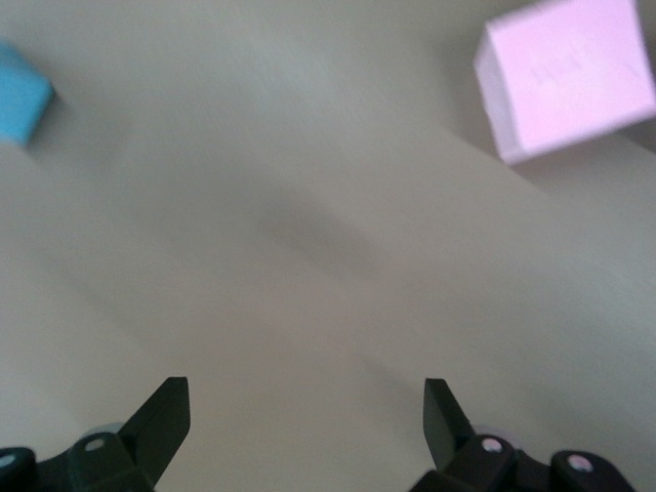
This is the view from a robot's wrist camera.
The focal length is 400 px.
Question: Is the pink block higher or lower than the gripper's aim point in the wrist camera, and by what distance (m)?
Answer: 0.145 m up.

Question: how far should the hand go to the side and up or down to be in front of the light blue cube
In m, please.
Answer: 0.234 m to the left, then 0.175 m up.

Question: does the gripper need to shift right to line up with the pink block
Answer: Yes.

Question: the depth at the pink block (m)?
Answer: 0.188 m.

